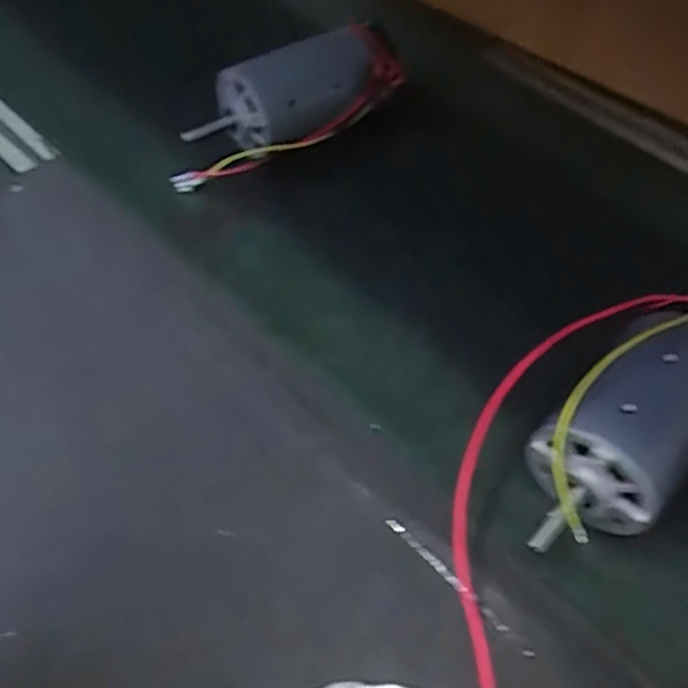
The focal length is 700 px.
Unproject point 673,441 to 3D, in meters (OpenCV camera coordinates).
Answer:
(0.198, 0.059, 0.419)

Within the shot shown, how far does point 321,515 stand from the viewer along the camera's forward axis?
0.45 m

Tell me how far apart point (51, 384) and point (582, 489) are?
2.517 feet

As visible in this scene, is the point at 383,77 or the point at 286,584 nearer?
the point at 286,584

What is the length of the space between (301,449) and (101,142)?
510mm

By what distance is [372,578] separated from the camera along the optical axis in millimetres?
427

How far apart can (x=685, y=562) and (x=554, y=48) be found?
0.53 meters

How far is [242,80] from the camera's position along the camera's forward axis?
0.57m

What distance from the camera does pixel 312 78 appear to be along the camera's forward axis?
598 millimetres

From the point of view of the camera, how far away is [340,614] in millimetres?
416

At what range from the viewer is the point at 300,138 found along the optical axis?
603mm

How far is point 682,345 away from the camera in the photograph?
1.423ft

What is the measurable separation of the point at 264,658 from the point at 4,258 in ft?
1.84

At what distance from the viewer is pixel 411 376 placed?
0.50 metres

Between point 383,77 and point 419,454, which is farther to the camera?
point 383,77

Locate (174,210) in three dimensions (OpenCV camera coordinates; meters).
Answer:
(-0.157, -0.124, 0.644)

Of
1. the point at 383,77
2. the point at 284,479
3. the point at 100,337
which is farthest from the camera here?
the point at 100,337

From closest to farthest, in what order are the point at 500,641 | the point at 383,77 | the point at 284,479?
the point at 500,641
the point at 284,479
the point at 383,77

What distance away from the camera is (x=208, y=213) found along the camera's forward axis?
0.62 metres

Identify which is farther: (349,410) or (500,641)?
(349,410)

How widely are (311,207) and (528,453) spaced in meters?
0.27

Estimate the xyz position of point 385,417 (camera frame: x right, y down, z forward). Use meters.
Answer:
(0.029, 0.052, 0.489)

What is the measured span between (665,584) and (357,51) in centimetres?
46.9
